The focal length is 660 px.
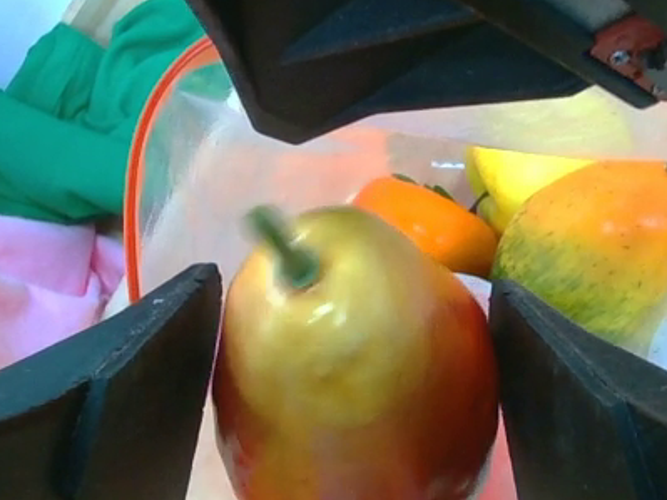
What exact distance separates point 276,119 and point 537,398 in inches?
2.84

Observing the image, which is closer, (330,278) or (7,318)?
(330,278)

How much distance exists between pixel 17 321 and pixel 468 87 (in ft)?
0.99

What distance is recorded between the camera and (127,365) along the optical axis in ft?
0.31

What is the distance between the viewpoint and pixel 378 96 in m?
0.12

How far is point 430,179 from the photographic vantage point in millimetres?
387

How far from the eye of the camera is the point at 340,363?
10.4 centimetres

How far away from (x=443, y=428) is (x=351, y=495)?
0.02 m

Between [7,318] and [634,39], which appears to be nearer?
[634,39]

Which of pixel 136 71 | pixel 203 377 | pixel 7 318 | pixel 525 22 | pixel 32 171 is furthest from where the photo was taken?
pixel 136 71

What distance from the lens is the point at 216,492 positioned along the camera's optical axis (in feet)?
1.29

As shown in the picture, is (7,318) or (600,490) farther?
(7,318)

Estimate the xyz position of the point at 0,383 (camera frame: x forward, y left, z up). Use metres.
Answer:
(0.085, 0.042, -0.017)

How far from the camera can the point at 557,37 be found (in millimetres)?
65

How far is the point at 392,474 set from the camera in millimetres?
111

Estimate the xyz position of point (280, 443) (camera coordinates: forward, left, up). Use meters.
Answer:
(0.111, 0.009, -0.032)

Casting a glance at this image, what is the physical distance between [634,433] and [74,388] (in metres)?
0.07

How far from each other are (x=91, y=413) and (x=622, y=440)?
6.4 cm

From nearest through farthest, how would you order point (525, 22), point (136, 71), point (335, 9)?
point (525, 22)
point (335, 9)
point (136, 71)

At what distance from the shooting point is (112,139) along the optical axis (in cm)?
44.5

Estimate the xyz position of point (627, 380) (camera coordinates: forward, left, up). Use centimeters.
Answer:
(8.7, -3.9, -1.7)

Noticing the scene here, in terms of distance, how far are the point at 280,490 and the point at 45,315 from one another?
283 millimetres

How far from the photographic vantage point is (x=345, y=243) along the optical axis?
0.11m
